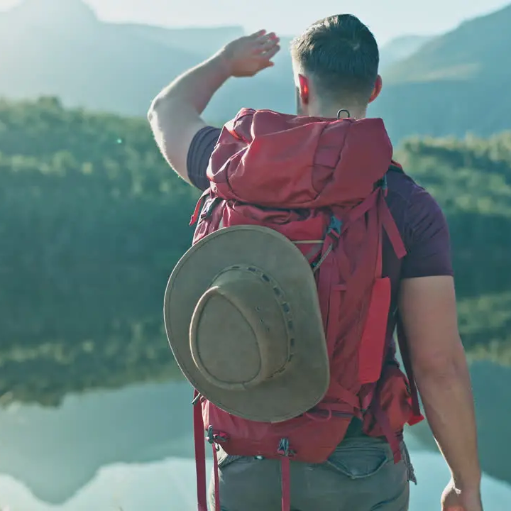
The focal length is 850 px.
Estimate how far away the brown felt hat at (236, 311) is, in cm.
146.7
